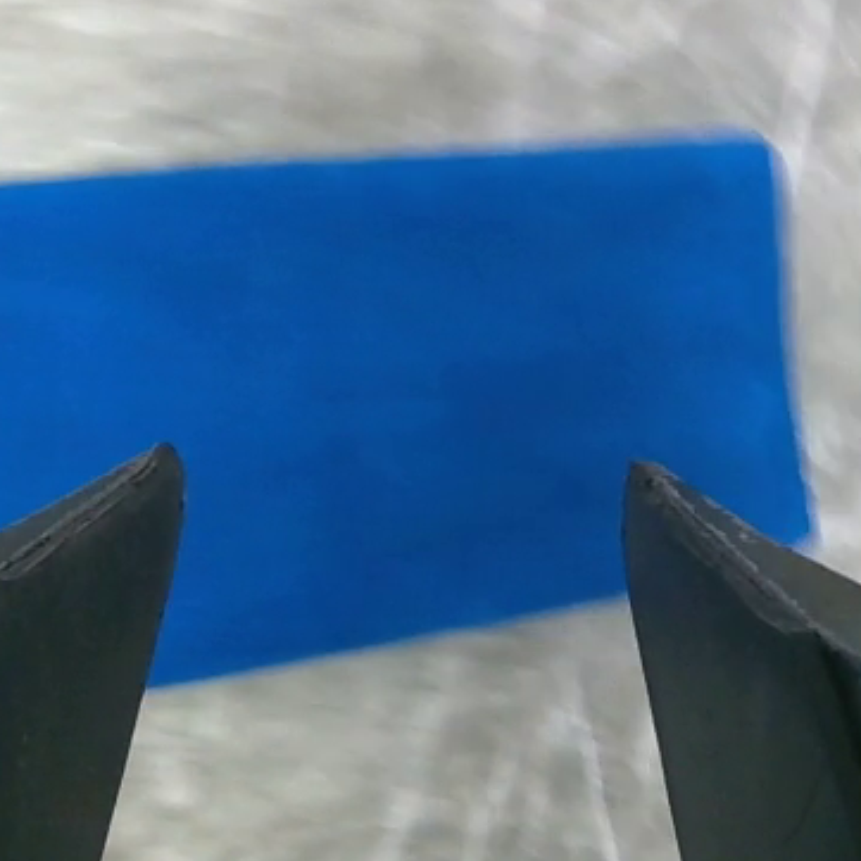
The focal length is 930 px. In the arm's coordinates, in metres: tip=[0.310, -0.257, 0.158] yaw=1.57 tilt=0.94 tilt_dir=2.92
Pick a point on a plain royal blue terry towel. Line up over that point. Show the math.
Plain royal blue terry towel: at (405, 362)
Going straight down, the gripper lands at: (292, 434)
Offset right in the image: about 0.035 m
Offset up in the image: about 0.022 m
Image right, in the arm's axes = (cos(yaw), sin(yaw)) = (cos(1.57), sin(1.57)) = (0.001, 1.000)
Image up, in the arm's axes = (-sin(yaw), cos(yaw)) = (-1.000, 0.001)
Move = offset right * image right + offset up * image up = 0.035 * (0.001, 1.000) + 0.022 * (-1.000, 0.001) = (-0.022, 0.035) m
Goal = tip + move = (0.310, -0.257) + (-0.022, 0.035) = (0.288, -0.222) m
Length of the move = sqrt((-0.022)^2 + 0.035^2) = 0.041 m
Lined up before the move (within 0.02 m)? 0.041 >= 0.02, so no
